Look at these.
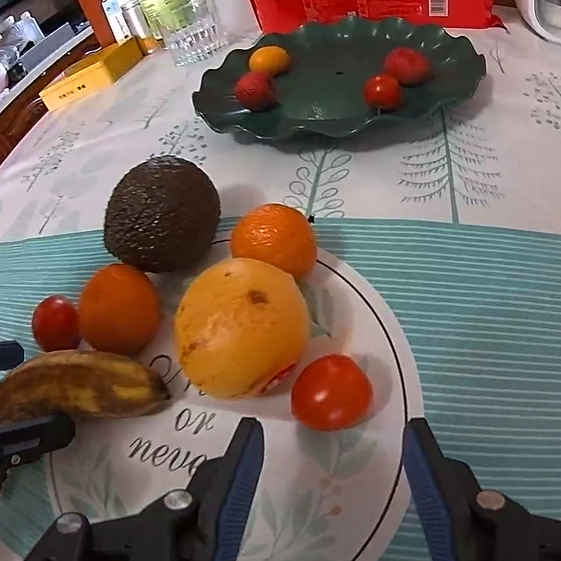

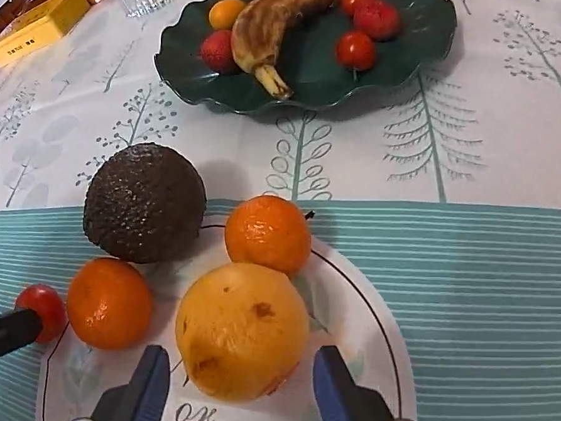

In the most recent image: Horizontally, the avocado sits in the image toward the left.
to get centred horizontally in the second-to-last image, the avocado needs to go right.
